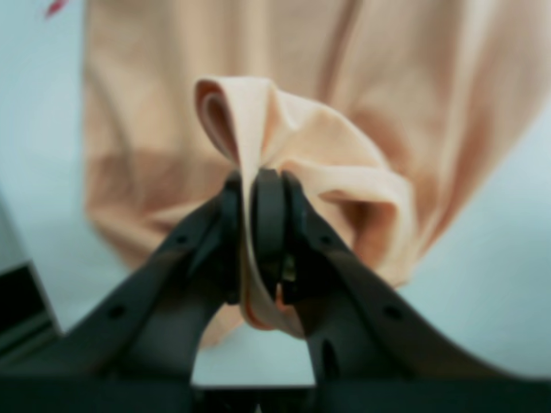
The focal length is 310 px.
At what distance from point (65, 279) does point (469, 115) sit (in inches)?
15.41

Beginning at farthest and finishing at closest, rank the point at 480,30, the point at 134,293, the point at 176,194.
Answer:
the point at 176,194, the point at 480,30, the point at 134,293

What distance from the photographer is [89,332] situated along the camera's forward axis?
0.181 feet

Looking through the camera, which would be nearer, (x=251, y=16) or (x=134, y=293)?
(x=134, y=293)

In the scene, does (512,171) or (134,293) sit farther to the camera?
(512,171)

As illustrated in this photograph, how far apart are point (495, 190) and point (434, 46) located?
0.09 metres

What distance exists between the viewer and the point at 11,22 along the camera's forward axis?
0.897 feet

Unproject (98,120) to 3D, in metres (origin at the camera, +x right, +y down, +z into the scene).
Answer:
(-0.158, -0.077, 0.270)

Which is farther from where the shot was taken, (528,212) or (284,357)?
(284,357)

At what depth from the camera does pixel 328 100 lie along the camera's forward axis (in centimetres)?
20.7

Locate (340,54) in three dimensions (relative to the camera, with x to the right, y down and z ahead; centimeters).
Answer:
(4.1, -9.6, 19.9)

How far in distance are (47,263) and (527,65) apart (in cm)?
44.0

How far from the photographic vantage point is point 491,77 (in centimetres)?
18.2

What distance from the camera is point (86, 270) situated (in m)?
0.32

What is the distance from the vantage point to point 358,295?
2.67 inches

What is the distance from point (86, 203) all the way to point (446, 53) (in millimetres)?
316

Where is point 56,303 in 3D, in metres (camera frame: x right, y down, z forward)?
(-0.246, 0.109, 0.334)

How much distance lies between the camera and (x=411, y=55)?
0.19m

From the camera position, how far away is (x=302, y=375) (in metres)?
0.26

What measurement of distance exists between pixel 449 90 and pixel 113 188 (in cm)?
27.1

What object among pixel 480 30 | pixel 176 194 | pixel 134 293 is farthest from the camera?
pixel 176 194

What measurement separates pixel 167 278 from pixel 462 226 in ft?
0.64

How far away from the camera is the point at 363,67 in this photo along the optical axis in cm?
19.7
